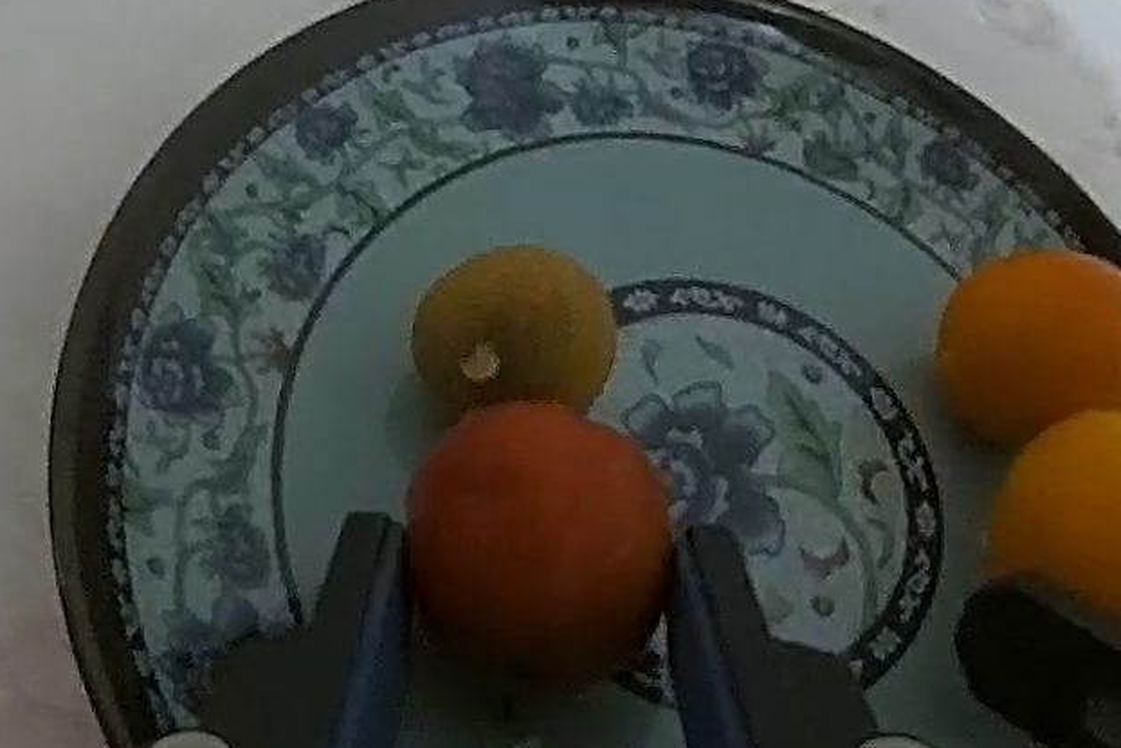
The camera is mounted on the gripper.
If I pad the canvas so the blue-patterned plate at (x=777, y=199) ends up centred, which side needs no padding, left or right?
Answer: Left
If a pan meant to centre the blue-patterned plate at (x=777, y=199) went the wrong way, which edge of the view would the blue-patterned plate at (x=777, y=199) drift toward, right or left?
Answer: Right
